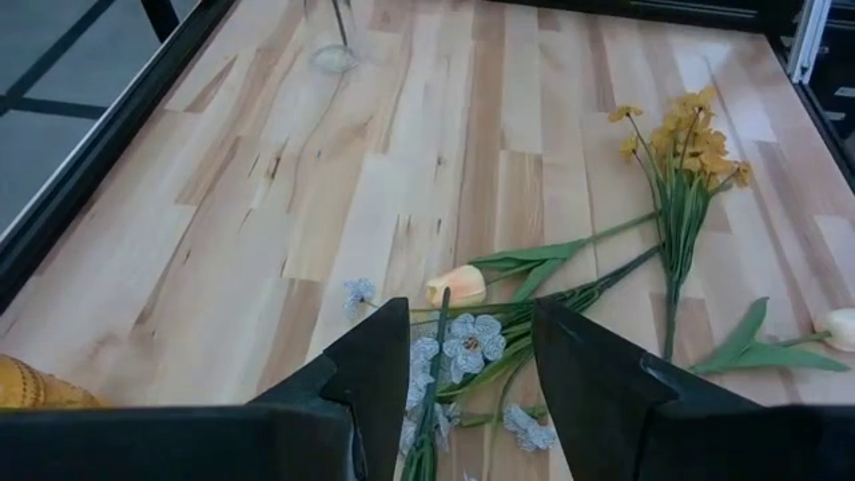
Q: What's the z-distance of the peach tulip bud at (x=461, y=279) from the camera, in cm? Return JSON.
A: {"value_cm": 32.5}
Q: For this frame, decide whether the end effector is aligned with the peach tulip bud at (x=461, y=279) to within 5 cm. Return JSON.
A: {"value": false}
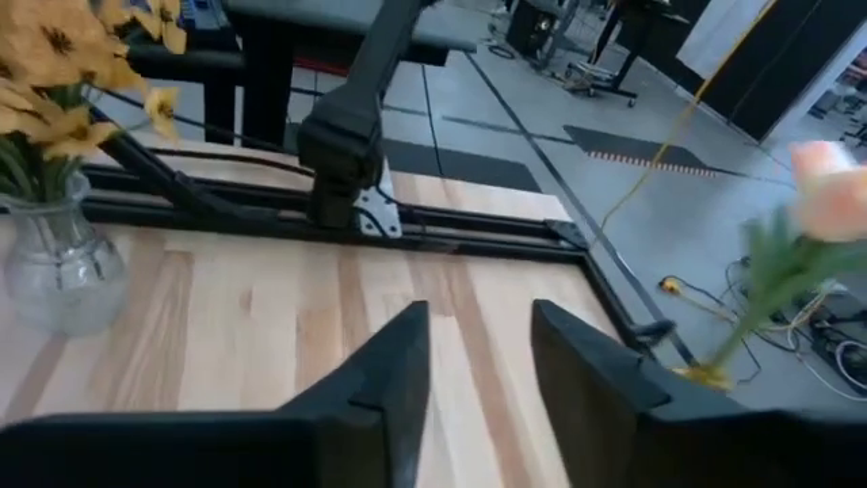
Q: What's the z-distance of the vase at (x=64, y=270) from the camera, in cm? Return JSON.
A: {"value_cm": 31.5}
